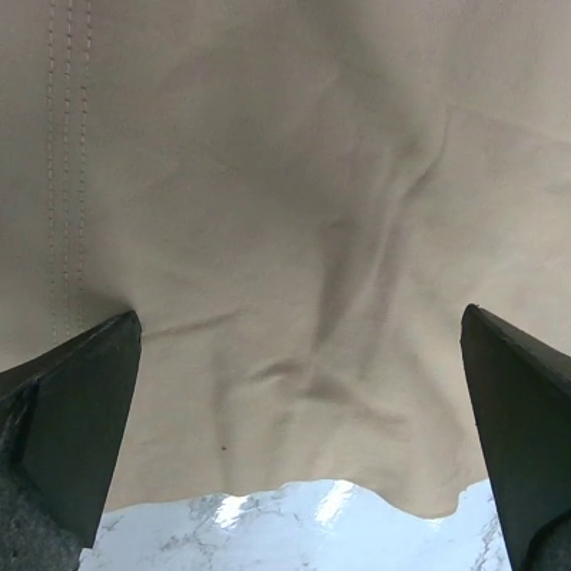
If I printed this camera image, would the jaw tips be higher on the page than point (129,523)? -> yes
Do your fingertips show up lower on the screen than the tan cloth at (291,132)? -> yes
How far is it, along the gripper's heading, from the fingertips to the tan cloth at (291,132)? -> 0.031 m
